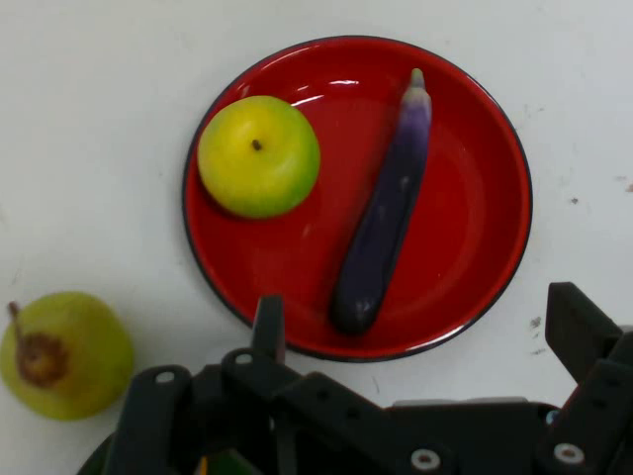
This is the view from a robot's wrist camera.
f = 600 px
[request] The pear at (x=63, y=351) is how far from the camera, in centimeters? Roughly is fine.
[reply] That's 33cm.
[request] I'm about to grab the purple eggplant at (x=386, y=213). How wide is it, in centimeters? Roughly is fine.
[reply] Roughly 3cm.
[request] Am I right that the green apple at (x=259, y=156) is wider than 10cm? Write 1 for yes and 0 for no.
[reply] 0
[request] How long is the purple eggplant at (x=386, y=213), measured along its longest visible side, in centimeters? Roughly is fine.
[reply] I'd guess 18cm.
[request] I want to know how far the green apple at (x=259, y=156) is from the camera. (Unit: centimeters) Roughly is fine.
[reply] Its depth is about 39cm.
